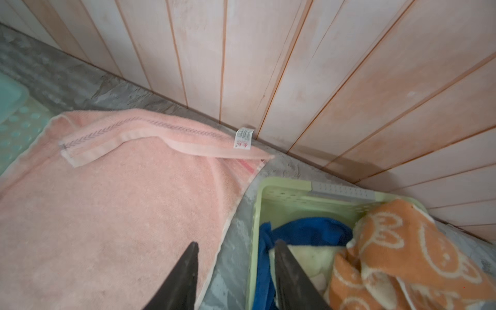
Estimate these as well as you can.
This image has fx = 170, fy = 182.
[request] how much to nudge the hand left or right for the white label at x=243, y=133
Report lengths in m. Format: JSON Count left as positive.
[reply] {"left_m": -0.015}
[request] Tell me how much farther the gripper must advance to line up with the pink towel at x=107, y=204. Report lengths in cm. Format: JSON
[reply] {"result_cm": 13.7}
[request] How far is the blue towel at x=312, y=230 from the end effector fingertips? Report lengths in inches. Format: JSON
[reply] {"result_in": 8.1}
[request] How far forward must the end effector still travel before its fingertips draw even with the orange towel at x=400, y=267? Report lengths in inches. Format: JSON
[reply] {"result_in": 1.6}
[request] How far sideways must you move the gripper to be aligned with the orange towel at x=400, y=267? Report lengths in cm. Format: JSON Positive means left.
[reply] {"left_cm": -16.1}
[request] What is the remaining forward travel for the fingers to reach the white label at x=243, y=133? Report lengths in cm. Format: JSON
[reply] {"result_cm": 23.0}
